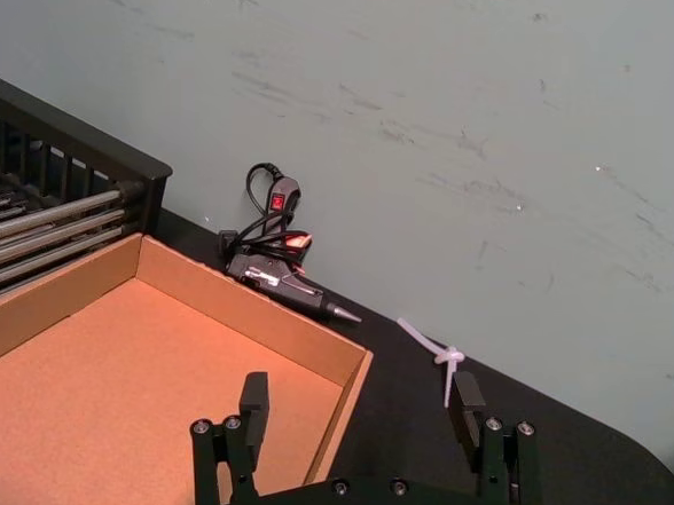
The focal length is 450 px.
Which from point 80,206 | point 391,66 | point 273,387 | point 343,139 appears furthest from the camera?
point 343,139

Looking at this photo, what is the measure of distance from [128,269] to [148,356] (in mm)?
82

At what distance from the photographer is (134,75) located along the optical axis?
0.433m

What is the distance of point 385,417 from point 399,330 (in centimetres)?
11.4

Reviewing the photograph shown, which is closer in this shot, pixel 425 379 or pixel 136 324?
pixel 136 324

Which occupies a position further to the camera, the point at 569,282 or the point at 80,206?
the point at 569,282

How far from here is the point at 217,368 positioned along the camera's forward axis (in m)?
0.314

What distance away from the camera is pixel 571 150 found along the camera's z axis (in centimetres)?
33.7

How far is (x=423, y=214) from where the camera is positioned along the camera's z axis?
39.0cm

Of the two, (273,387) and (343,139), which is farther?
(343,139)

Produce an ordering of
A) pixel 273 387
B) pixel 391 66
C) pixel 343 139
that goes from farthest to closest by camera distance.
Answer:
pixel 343 139, pixel 391 66, pixel 273 387

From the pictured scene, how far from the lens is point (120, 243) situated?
1.079ft

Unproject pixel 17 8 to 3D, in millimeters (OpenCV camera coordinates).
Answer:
(-318, -244, 451)

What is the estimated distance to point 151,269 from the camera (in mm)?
358

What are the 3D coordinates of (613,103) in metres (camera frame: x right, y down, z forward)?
(0.198, -0.107, 0.317)

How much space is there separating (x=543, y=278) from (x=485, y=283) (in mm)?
48

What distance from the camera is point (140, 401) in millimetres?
271

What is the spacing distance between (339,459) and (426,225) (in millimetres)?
204

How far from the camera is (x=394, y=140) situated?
375mm

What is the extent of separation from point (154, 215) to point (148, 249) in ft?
0.086

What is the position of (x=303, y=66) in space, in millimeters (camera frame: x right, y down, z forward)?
(-28, -156, 377)

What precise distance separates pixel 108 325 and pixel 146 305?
1.35 inches

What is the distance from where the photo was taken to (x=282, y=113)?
0.397 metres
